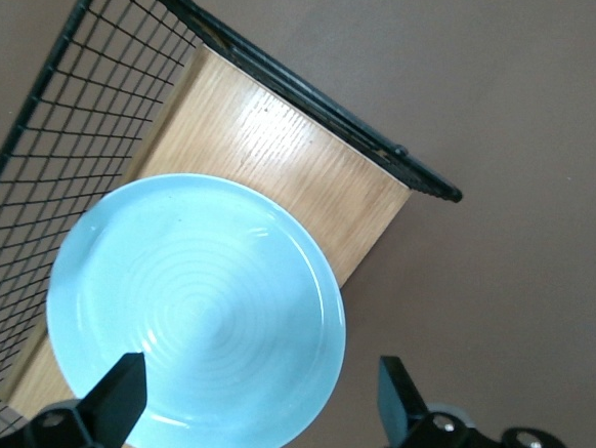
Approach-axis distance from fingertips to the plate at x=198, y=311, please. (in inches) around 3.6 in
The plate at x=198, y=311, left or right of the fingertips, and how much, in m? left: 0.049 m
